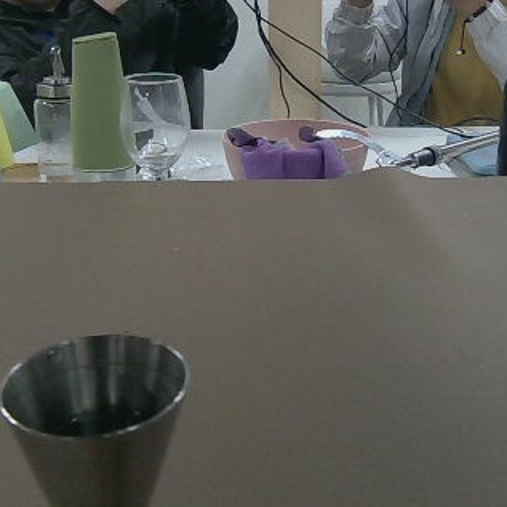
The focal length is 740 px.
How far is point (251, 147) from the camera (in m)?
0.883
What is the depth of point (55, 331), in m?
0.456
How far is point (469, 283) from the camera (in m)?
0.528
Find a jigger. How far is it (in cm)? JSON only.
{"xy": [91, 405], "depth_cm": 20.6}
